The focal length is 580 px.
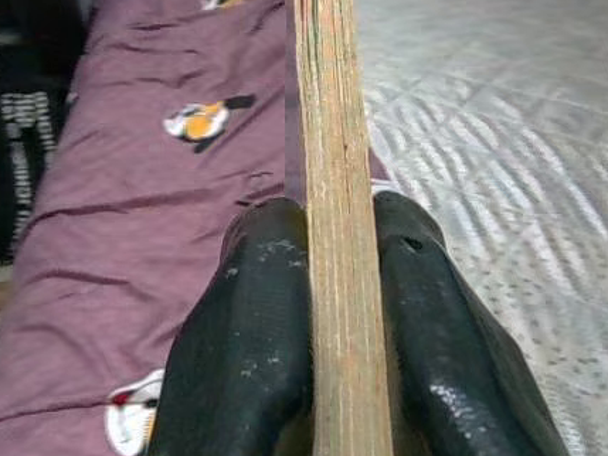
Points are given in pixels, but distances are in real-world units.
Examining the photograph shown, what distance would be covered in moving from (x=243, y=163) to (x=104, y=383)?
0.327m

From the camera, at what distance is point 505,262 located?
62.2 cm

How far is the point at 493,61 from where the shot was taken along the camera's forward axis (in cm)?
96.8

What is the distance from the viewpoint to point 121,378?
0.503 metres

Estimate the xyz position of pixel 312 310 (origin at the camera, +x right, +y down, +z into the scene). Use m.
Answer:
(0.001, 0.010, 0.068)

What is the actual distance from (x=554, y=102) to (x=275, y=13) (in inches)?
20.35

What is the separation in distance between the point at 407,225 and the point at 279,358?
0.090ft

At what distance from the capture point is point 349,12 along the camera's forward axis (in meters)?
0.095

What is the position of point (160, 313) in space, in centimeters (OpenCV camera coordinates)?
(-13.7, 8.1, 55.4)

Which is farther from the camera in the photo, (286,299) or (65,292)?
(65,292)

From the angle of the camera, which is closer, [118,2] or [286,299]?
[286,299]

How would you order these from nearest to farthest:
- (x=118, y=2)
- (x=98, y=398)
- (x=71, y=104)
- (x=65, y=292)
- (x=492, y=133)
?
(x=98, y=398), (x=65, y=292), (x=492, y=133), (x=71, y=104), (x=118, y=2)

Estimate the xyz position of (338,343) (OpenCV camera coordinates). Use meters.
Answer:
(0.004, 0.013, 0.067)

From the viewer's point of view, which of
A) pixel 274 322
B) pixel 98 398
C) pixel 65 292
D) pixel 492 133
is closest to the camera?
pixel 274 322

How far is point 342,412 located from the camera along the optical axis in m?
0.065

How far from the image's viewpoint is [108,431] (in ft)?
1.538

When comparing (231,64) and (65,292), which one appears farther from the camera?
(231,64)

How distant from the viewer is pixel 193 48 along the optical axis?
0.961m

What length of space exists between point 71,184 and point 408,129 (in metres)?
0.462

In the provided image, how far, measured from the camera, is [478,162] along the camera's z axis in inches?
29.68

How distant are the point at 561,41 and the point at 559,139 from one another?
33.2 centimetres

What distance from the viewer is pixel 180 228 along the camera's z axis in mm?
645

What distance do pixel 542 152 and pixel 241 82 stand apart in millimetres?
442
